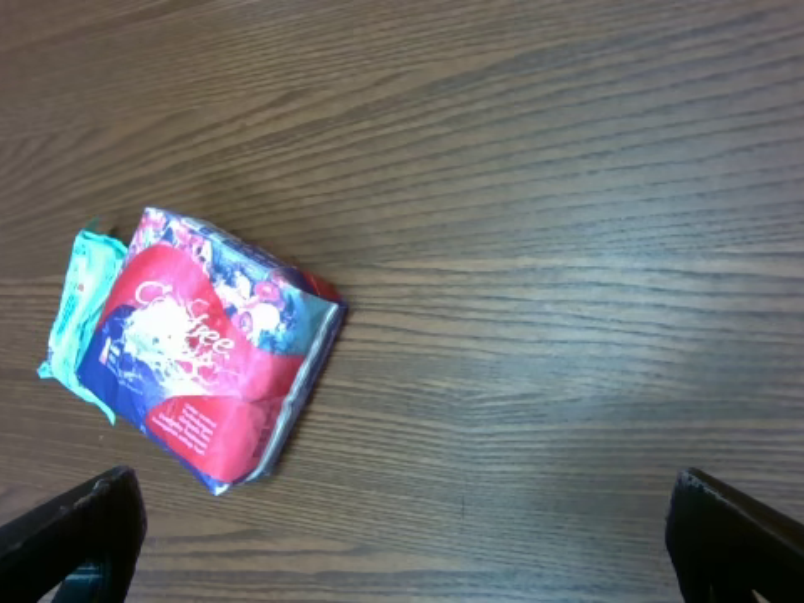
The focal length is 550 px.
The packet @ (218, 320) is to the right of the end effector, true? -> No.
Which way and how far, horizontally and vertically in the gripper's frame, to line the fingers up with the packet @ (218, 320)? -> 9.9 cm left, 6.0 cm down.
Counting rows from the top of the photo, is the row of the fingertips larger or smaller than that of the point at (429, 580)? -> Smaller.
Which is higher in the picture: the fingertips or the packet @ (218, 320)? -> The packet @ (218, 320).
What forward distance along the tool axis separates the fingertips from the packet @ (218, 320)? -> 18.7 cm.
